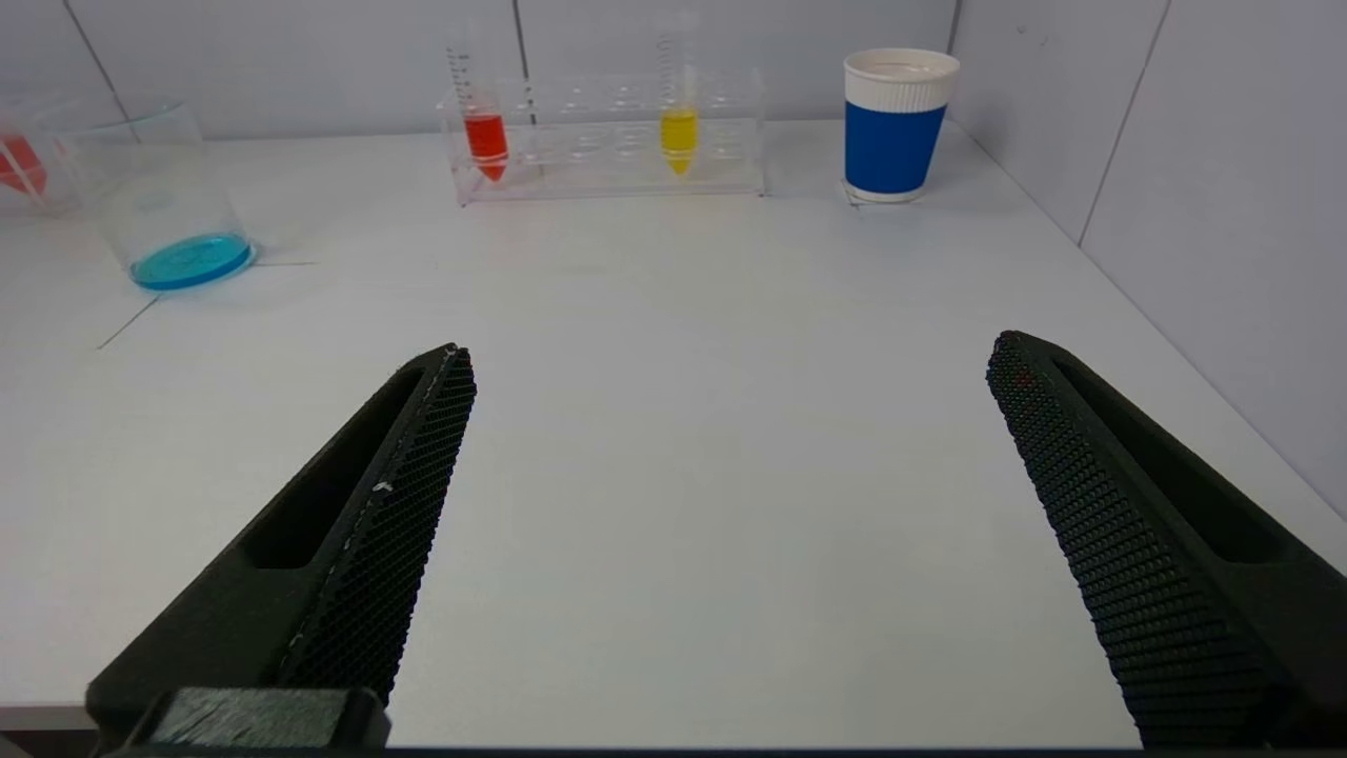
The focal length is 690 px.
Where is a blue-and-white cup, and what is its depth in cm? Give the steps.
Position in the image: (900, 77)
Endpoints: (901, 48), (901, 201)
Apparent span = 201 - 48 = 153 px
Actual span ≈ 10.8 cm
Distance = focal length * actual span / apparent span = 690 * 10.8 / 153 = 48.7 cm
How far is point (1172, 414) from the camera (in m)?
0.32
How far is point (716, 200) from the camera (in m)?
0.52
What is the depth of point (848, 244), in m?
0.46
